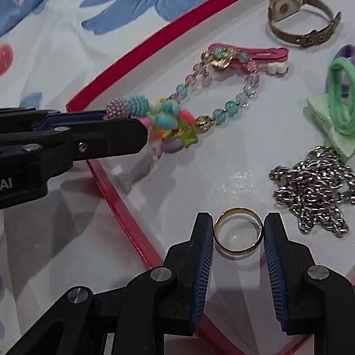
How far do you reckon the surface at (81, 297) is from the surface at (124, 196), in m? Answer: 0.098 m
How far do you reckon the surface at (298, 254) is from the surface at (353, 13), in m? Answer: 0.213 m
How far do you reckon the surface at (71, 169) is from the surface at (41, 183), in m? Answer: 0.086 m
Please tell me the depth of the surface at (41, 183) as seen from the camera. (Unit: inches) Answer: 3.7 in
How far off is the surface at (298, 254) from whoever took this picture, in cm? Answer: 8.8 cm
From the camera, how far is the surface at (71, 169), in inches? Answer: 7.0 in
